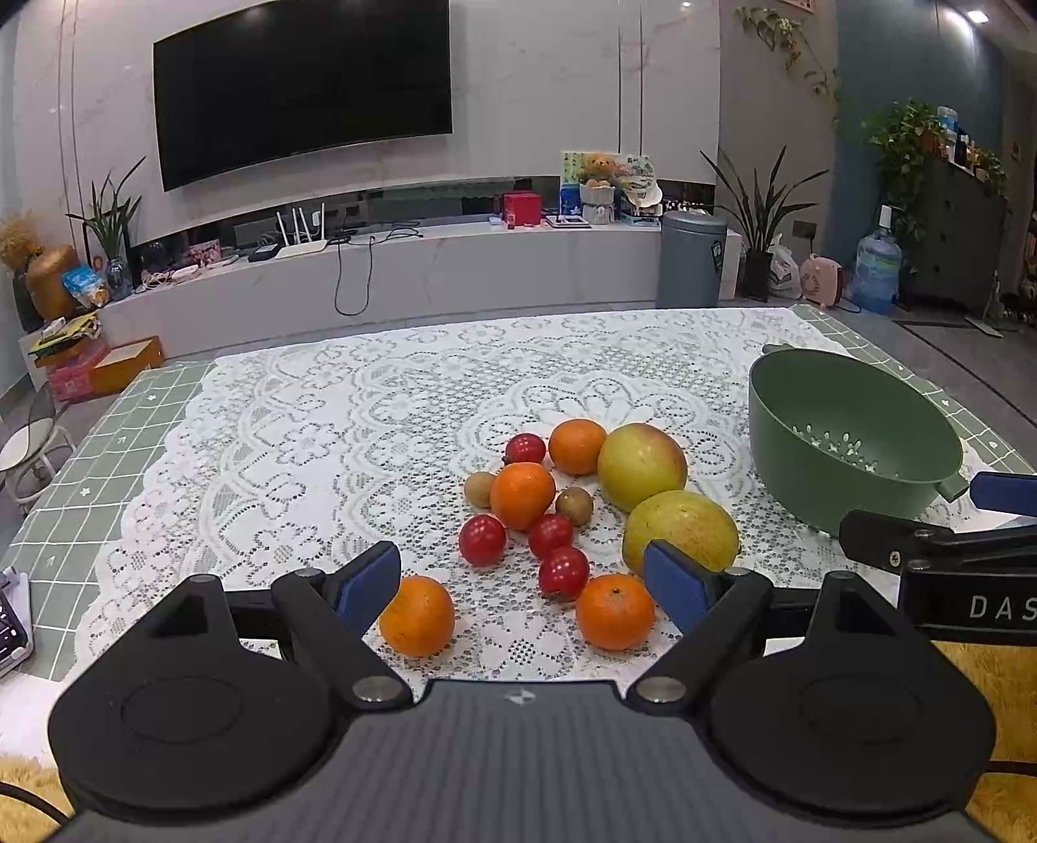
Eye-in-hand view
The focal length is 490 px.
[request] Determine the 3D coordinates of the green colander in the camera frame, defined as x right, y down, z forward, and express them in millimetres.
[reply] 316, 4, 403
